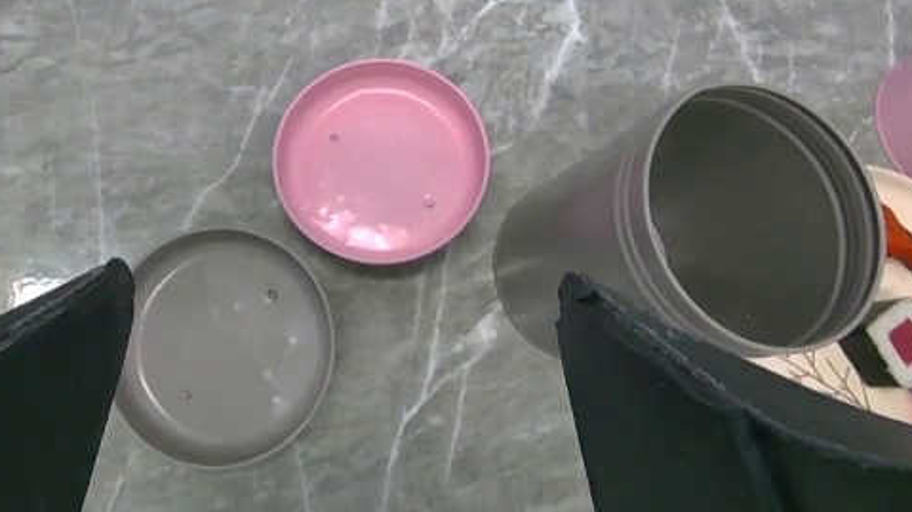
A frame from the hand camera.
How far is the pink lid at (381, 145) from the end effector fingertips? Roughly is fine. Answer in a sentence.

Measured at the fingertips, my distance to the pink lid at (381, 145) is 27 cm.

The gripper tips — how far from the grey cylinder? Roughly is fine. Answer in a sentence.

Right now, the grey cylinder is 28 cm from the gripper tips.

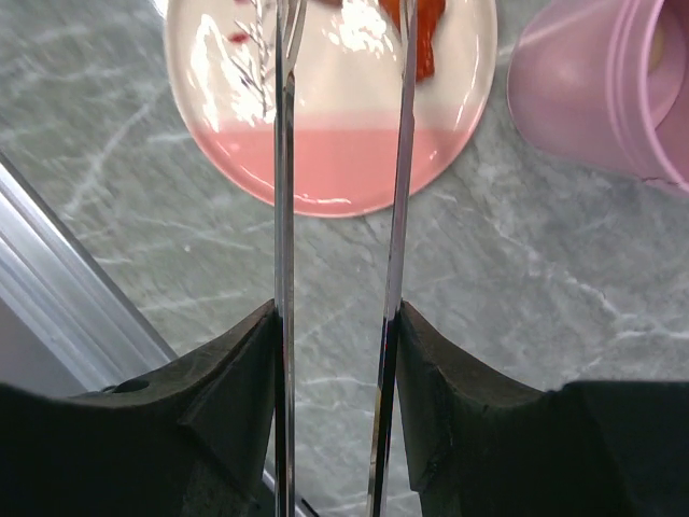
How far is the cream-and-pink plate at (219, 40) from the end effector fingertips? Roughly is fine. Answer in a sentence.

Measured at the fingertips, my distance to the cream-and-pink plate is 22 cm.

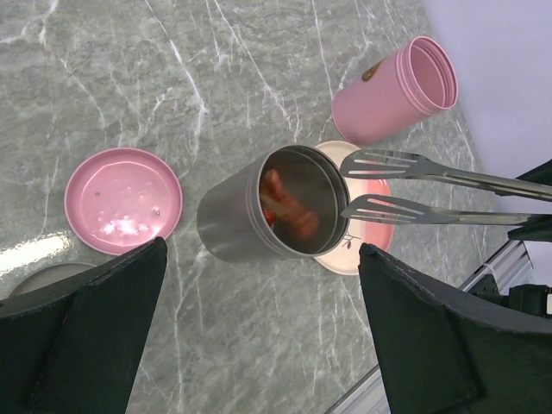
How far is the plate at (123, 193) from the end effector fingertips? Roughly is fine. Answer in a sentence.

Measured at the fingertips, my distance to the plate at (123, 193) is 27 cm.

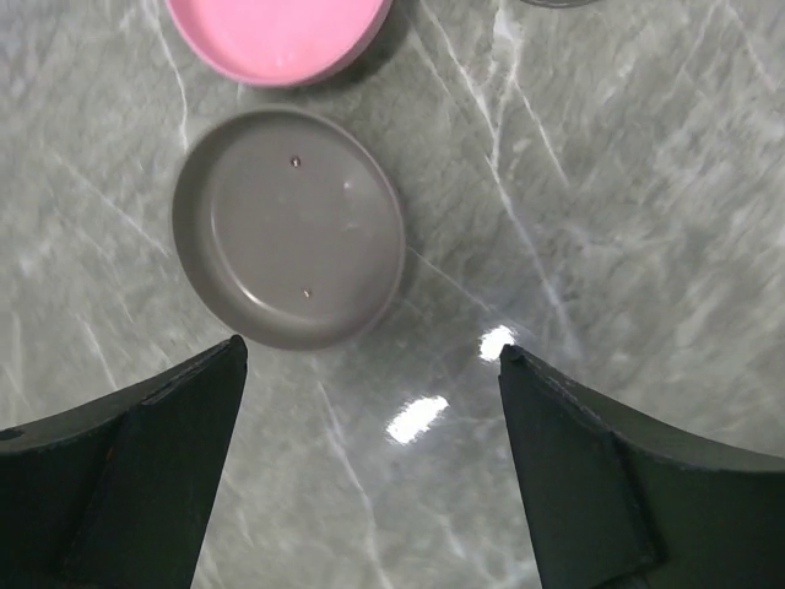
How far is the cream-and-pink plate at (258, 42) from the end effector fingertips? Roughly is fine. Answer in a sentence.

Measured at the fingertips, my distance to the cream-and-pink plate is 17 cm.

